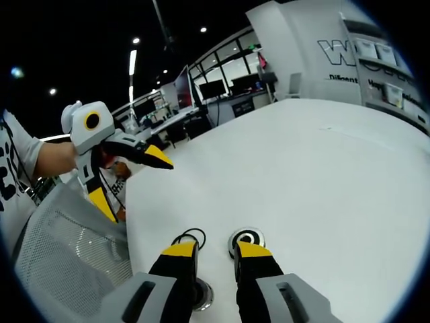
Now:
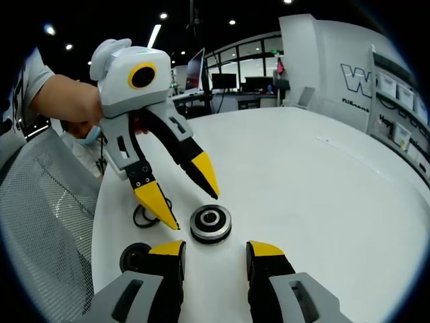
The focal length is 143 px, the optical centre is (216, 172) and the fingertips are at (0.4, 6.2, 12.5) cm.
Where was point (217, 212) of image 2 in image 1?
[251, 234]
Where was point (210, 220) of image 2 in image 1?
[246, 242]
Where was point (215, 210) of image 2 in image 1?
[249, 233]
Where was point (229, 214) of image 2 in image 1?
[262, 234]
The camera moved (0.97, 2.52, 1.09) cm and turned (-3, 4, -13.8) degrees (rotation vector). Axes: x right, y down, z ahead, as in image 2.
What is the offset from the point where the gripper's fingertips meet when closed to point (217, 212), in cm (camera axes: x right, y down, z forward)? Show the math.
Match in image 1: (251, 234)
Lens distortion: too large to triangulate
Estimated depth: about 14.0 cm
Right of the camera: about 0.1 cm
Down from the camera: about 4.1 cm
Offset = (right, down, depth) - fingertips = (0.1, 4.1, 14.0) - (0.4, 6.2, 12.5) = (-0.3, -2.1, 1.5) cm
Between the fingers? no
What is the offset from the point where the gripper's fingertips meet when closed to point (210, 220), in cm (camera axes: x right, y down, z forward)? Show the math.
Match in image 1: (246, 242)
Lens distortion: too large to triangulate
Estimated depth: about 13.4 cm
Right of the camera: about -0.6 cm
Down from the camera: about 4.7 cm
Offset = (right, down, depth) - fingertips = (-0.6, 4.7, 13.4) - (0.4, 6.2, 12.5) = (-1.0, -1.5, 0.9) cm
Between the fingers? maybe
